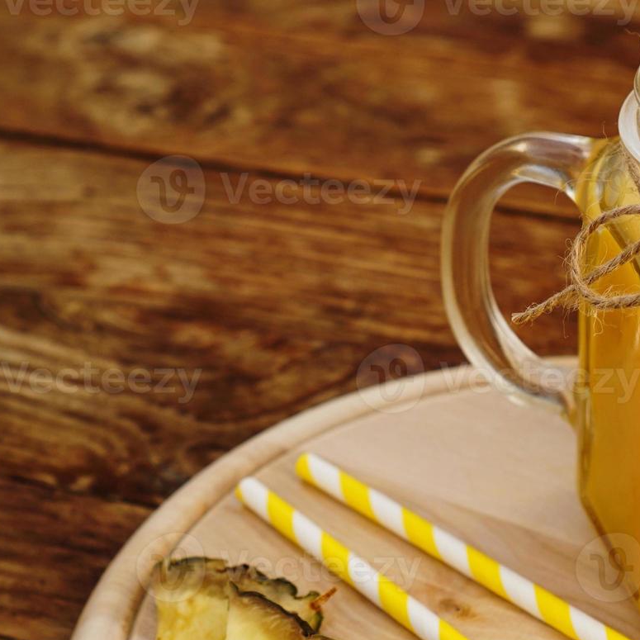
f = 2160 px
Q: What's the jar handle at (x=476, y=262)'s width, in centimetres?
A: Around 3.2 cm, I'd say.
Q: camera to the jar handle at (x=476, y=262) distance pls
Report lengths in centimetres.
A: Its depth is about 46.6 cm.
